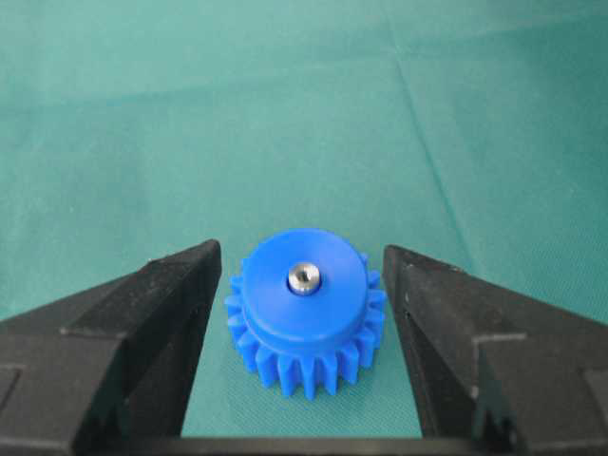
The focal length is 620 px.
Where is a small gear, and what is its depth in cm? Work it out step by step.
Position in the image: (305, 304)
Endpoints: (289, 394), (320, 230)
Span in pixels = √((320 − 289)² + (394 − 230)²) = 167 px
Physical span ≈ 6.8 cm
Distance from the camera = focal length × physical span / span in pixels = 620 × 6.8 / 167 = 25.2 cm
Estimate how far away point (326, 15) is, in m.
0.384
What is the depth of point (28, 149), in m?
0.336
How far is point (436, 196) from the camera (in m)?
0.309
